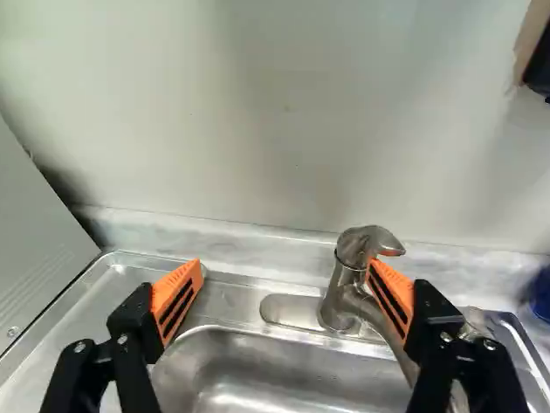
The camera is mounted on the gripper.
- Which is farther out, the point at (143, 389) or the point at (376, 388)?
- The point at (376, 388).
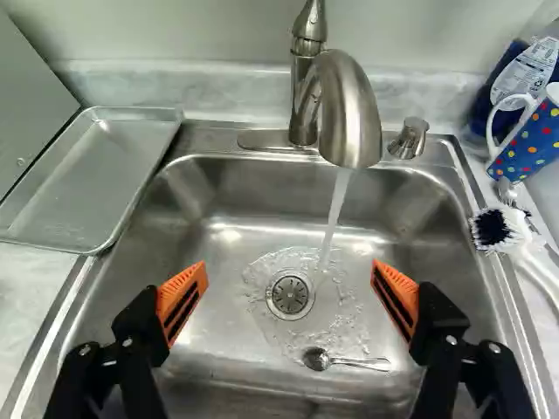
- Which is farther out, the tray located at (104, 175) or the point at (113, 309)?
- The tray located at (104, 175).
